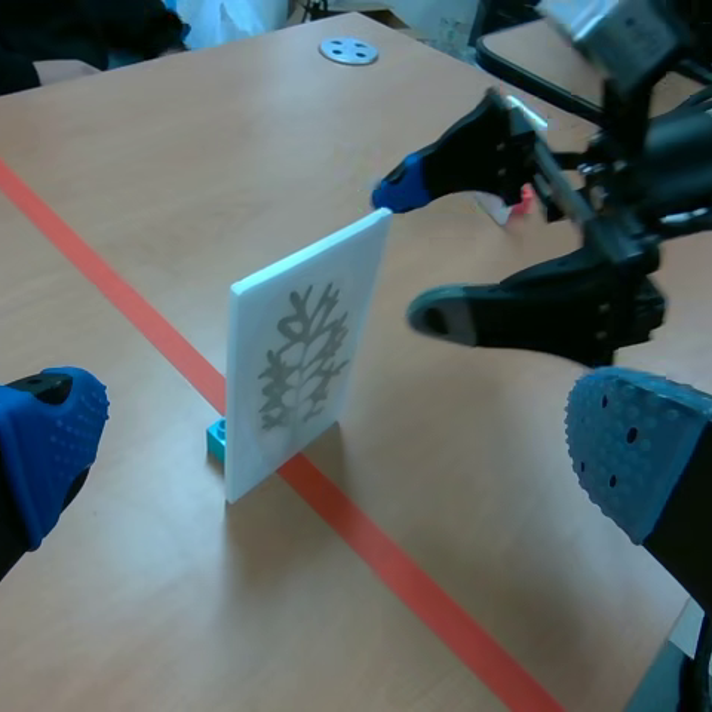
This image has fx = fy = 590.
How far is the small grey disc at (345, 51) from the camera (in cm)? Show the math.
True size ≈ 7.0 cm
Edges: (319, 51), (377, 51)
Apparent size = 377 − 319 = 58 px
Distance = focal length × true size / apparent size = 590 × 7.0 / 58 = 71.2 cm
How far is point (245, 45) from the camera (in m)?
0.633
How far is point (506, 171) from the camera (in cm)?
28.9
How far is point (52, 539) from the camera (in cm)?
28.8
